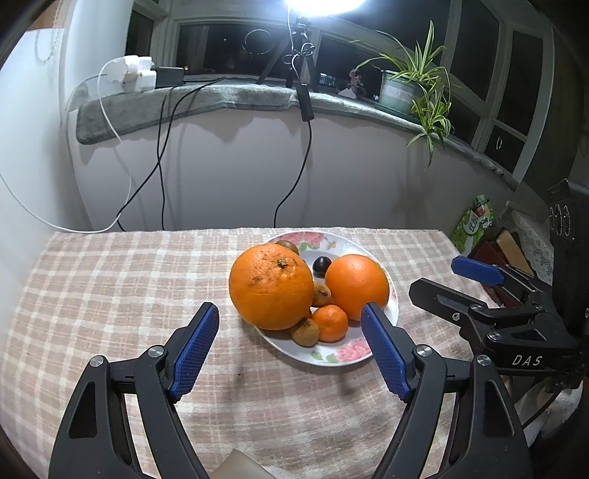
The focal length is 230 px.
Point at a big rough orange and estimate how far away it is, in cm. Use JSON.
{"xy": [270, 286], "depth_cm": 16.2}
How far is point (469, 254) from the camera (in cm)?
66.2
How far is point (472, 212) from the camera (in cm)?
64.0
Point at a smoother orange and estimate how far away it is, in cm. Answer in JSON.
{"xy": [357, 286], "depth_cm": 21.0}
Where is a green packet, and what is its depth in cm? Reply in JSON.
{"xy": [475, 225], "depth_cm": 63.0}
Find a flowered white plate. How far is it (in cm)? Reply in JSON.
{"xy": [353, 356], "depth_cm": 18.4}
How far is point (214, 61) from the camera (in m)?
0.782
